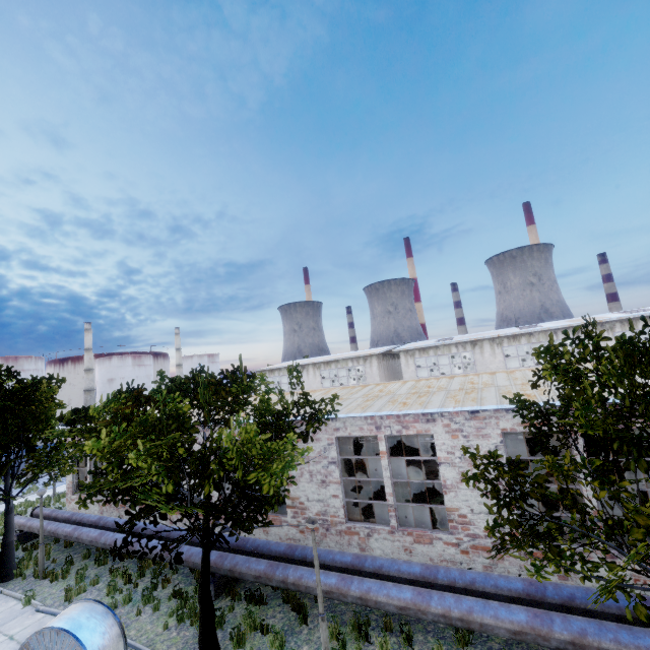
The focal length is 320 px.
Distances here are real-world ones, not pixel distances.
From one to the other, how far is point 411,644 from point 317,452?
6141mm

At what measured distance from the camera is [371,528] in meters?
11.6

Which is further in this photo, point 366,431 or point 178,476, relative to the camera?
point 366,431

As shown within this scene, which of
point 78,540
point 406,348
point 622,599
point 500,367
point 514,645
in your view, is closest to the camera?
point 622,599

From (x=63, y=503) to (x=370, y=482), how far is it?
67.7 feet

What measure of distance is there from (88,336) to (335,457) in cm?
8582

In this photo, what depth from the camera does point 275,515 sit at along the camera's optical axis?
13602 millimetres

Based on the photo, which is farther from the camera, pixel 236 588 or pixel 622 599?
pixel 236 588

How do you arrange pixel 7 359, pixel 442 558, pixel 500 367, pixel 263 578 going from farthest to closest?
pixel 7 359
pixel 500 367
pixel 442 558
pixel 263 578

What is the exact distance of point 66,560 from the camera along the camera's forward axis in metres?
13.8

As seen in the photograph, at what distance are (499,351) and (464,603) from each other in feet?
85.7

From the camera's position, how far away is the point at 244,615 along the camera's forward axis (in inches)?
363

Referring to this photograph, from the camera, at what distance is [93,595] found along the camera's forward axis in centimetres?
1150

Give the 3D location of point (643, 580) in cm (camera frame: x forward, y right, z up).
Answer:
(830, 813, -652)

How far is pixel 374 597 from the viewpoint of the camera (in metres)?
8.08

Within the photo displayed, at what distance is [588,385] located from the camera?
16.3 feet

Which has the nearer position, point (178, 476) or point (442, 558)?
point (178, 476)

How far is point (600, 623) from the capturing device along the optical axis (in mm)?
6324

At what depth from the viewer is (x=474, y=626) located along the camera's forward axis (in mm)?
7035

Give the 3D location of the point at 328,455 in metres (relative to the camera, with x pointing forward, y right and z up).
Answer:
(12.55, 0.14, -5.04)

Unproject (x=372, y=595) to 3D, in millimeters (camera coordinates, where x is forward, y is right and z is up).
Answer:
(8117, 1180, -6760)

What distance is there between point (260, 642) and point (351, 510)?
7.22 metres

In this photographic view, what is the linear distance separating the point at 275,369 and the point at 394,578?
109 feet
